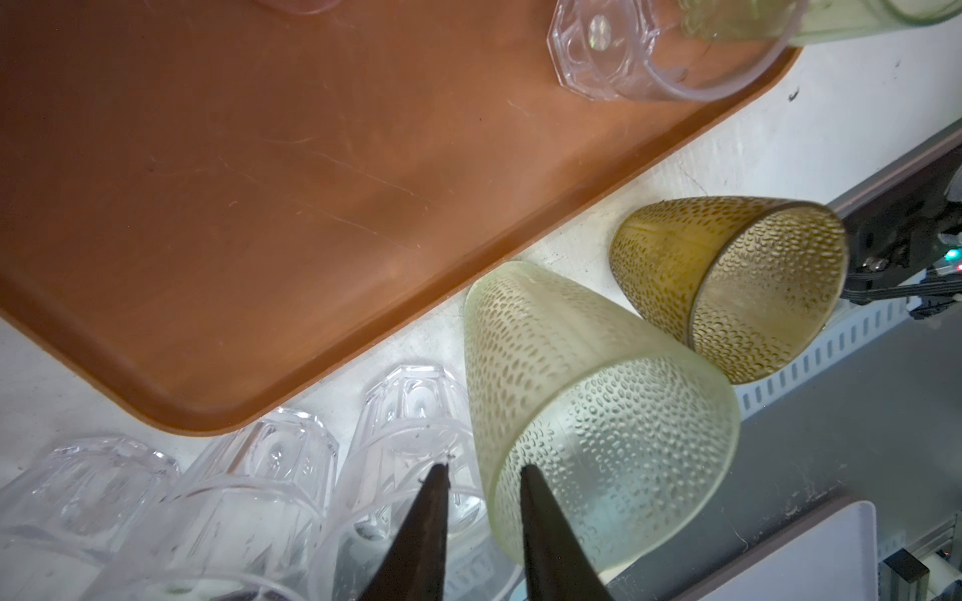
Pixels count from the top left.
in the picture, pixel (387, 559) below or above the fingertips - below
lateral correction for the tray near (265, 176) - left
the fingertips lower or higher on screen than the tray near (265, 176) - lower
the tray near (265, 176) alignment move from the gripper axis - left: 93 mm / up: 66 mm
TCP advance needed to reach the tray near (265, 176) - 93 mm
